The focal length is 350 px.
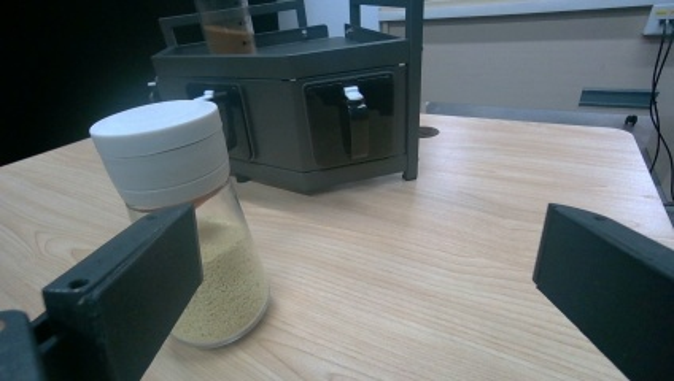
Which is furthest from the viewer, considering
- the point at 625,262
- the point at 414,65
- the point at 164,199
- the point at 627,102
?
the point at 627,102

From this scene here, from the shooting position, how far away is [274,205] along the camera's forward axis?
0.343 m

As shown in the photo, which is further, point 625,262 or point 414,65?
point 414,65

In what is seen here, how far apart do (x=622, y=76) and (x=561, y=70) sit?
192mm

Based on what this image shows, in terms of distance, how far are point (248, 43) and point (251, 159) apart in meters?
0.139

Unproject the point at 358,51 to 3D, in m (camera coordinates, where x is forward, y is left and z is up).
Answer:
(0.293, -0.019, 0.118)

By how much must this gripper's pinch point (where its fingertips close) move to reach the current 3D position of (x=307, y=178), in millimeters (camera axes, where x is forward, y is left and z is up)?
(233, 38, 18)

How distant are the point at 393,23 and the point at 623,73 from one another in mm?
910

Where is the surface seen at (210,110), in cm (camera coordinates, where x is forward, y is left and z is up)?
(16.3, 5.9, 3.8)

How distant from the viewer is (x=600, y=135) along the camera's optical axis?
1.436ft

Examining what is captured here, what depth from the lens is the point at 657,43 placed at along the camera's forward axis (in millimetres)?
1165

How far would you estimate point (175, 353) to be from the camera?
0.194 metres

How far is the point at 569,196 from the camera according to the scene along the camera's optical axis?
31.9 cm

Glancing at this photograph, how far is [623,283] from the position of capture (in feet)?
0.228

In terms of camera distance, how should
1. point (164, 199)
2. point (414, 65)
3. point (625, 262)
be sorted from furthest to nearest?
point (414, 65) > point (164, 199) > point (625, 262)

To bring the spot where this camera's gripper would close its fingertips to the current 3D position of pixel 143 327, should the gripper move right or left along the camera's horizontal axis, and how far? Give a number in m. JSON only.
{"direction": "left", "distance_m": 0.046}

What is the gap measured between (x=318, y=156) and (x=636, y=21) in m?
1.431

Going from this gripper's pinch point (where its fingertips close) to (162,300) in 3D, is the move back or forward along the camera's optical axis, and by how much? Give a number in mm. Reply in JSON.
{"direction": "back", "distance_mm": 39}

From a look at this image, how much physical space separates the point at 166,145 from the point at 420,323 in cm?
16.3

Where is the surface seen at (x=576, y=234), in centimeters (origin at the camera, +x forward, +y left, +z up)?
(7.8, -5.5, -1.0)

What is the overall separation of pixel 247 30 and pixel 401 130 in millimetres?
212

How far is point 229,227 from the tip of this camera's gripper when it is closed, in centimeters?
9.9

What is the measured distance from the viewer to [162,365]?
18.8 centimetres

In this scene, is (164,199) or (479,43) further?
(479,43)

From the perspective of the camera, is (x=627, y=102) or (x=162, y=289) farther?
(x=627, y=102)

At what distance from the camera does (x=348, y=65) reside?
0.980ft

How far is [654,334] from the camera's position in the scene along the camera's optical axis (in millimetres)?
65
